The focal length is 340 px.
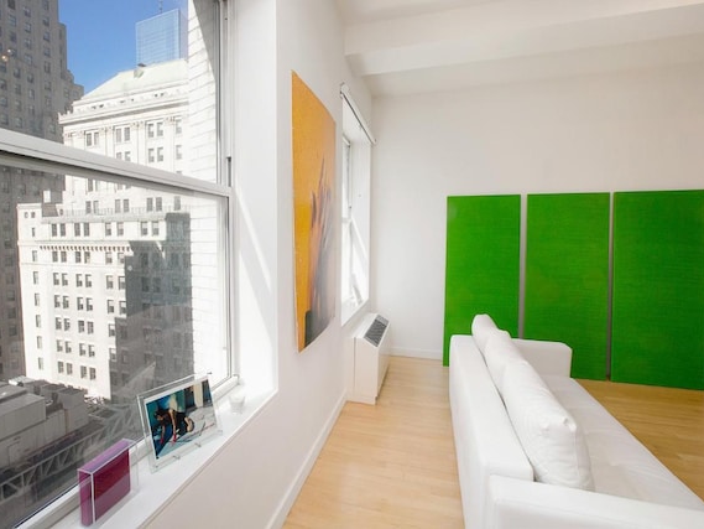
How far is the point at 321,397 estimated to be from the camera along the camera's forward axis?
2361 mm

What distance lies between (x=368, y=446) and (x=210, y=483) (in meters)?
1.43

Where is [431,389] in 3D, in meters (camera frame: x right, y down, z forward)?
(0.75, 1.19, 3.29)

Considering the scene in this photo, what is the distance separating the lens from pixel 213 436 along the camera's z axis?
126 centimetres

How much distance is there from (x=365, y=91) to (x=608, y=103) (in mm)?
2475

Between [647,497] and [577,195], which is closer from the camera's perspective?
[647,497]

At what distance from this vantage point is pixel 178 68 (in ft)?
4.33

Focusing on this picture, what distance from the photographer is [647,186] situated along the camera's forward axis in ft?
11.6

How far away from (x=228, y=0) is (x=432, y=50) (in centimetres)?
184

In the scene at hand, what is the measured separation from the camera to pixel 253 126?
1600 millimetres

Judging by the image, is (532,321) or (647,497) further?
(532,321)

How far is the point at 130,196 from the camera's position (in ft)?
3.67

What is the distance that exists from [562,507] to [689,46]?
13.4 ft

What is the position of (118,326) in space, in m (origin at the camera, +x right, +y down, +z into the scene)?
(-0.77, 0.20, 1.09)

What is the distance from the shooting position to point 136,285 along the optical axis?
3.76ft

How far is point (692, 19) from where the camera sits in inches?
98.8

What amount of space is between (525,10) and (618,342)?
10.3ft

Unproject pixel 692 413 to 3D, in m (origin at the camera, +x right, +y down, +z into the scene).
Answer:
(2.80, 1.22, 2.91)

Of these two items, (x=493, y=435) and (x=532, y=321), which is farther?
(x=532, y=321)

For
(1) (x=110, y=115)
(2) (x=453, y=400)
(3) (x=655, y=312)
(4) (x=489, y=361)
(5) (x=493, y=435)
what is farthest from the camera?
(3) (x=655, y=312)

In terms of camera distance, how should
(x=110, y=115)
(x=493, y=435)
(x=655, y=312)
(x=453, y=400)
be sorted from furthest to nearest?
(x=655, y=312)
(x=453, y=400)
(x=493, y=435)
(x=110, y=115)

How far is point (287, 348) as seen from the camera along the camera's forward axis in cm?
177

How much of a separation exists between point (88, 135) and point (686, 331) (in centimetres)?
474
